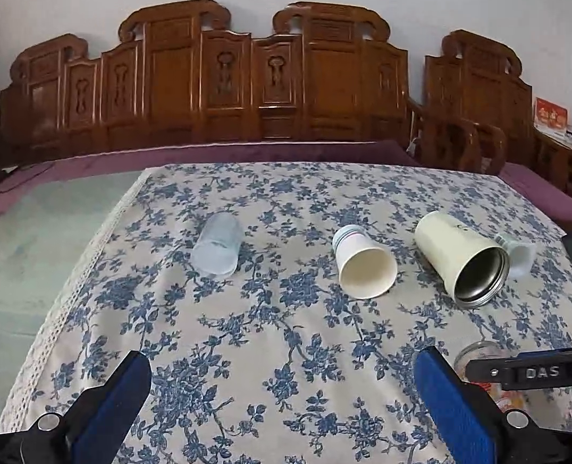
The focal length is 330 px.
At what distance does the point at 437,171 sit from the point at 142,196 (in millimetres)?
737

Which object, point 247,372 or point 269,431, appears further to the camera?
point 247,372

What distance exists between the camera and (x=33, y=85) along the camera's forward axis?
1196mm

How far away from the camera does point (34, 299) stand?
1.167 feet

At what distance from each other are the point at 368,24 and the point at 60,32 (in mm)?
1508

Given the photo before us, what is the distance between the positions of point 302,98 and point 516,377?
1.37 m

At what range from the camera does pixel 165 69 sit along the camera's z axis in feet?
4.15

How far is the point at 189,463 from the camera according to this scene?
0.673ft

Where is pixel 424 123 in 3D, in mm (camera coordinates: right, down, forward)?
(553, -445, 1182)

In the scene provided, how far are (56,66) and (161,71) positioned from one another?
23.71 inches

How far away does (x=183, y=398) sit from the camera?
0.850ft

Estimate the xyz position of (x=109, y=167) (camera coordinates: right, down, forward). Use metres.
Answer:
(-0.687, -0.265, 1.134)

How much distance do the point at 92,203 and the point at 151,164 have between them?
1.875ft

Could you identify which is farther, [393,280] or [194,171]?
[194,171]

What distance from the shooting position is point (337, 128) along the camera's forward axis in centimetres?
138.6

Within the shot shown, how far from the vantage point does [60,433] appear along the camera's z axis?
0.184ft

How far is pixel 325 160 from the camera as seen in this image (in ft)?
3.88

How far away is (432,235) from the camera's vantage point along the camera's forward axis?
1.361 feet

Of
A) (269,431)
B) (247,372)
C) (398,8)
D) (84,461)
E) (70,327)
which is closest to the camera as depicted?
(84,461)

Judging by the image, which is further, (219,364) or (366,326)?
(366,326)

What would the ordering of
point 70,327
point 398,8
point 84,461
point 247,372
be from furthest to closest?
point 398,8
point 70,327
point 247,372
point 84,461

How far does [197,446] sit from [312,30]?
59.19 inches

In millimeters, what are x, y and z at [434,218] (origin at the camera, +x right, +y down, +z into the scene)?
(209, -21, 430)
